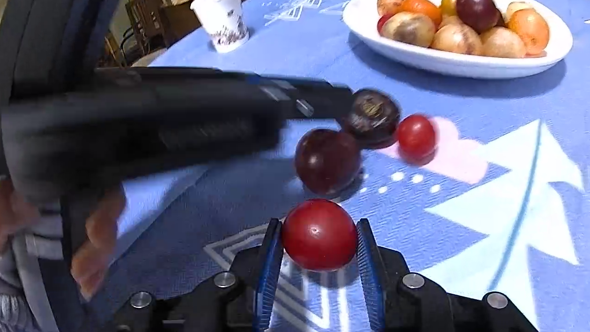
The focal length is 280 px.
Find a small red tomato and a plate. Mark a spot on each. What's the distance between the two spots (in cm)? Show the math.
Small red tomato: pixel (319, 233), depth ≈ 11.0 cm
Plate: pixel (360, 16), depth ≈ 29.8 cm
Gap across the image ≈ 19.6 cm
Depth gap = 29.8 − 11.0 = 18.8 cm
Straight-line distance = √(gap across the image² + depth gap²) = √(19.6² + 18.8²) = 27.2 cm
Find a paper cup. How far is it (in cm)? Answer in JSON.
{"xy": [217, 8], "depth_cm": 32.4}
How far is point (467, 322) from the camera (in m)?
0.062
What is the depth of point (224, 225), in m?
0.175
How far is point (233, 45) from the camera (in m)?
0.372
